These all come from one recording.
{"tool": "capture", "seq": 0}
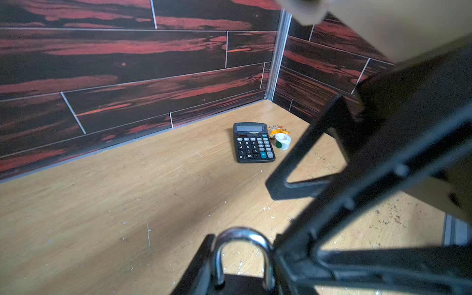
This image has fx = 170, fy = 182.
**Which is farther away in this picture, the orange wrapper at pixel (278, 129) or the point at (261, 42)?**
point at (261, 42)

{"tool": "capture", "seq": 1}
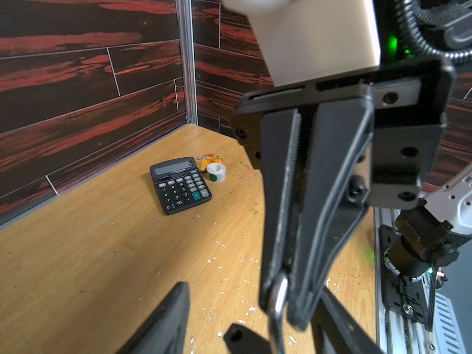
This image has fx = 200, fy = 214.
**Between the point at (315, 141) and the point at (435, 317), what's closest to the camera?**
point at (315, 141)

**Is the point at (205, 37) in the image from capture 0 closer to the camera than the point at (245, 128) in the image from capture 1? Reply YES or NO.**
NO.

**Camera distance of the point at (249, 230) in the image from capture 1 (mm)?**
449

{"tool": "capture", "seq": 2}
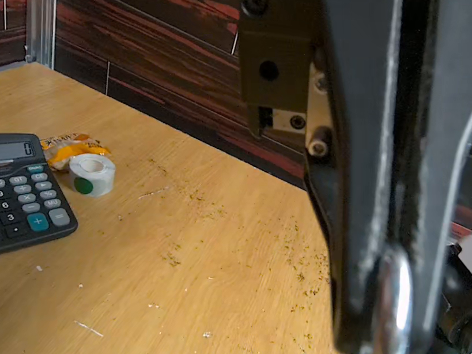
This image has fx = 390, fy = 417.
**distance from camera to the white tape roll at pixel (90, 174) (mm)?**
529

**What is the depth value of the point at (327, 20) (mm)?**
86

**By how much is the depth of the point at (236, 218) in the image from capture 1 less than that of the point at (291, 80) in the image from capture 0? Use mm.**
285

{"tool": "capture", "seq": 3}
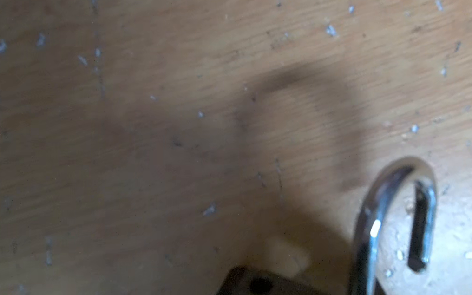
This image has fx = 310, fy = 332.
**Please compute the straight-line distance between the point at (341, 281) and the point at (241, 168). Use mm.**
46

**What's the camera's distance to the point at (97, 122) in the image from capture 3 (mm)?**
104

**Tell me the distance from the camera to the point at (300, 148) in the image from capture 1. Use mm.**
86

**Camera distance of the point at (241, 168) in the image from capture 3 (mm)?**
99

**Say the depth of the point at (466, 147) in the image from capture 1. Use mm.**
481

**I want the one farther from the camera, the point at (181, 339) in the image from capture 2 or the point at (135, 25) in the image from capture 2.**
point at (135, 25) in the image from capture 2

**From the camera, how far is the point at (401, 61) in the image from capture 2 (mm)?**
83

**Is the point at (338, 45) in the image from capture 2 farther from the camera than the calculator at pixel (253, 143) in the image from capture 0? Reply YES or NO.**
NO.

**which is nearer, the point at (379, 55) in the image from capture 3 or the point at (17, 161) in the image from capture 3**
point at (379, 55) in the image from capture 3

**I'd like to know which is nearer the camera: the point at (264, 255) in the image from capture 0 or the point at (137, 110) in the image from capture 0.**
point at (264, 255) in the image from capture 0

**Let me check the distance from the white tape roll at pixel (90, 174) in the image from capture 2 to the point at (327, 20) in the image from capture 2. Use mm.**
488

